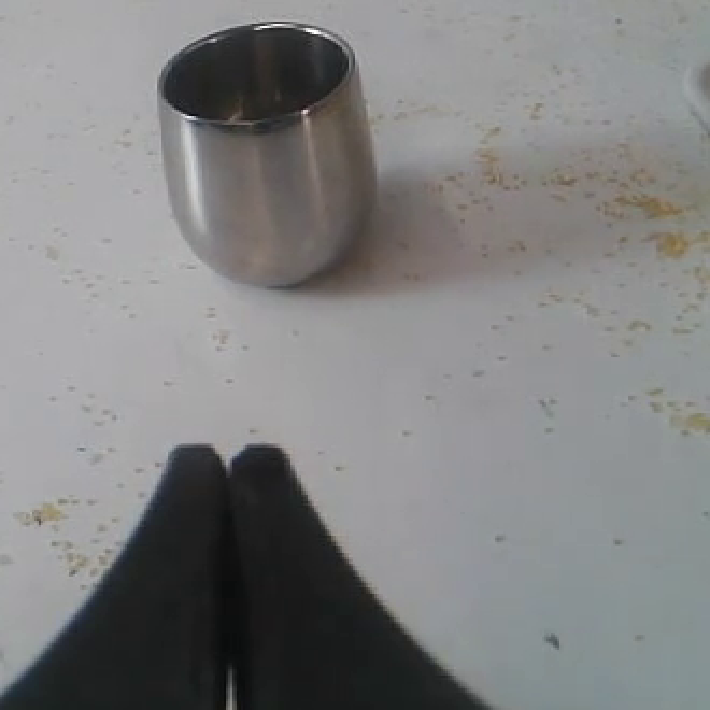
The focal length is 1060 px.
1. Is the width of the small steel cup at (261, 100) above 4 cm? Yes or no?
yes
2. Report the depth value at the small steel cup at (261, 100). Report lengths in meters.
0.391
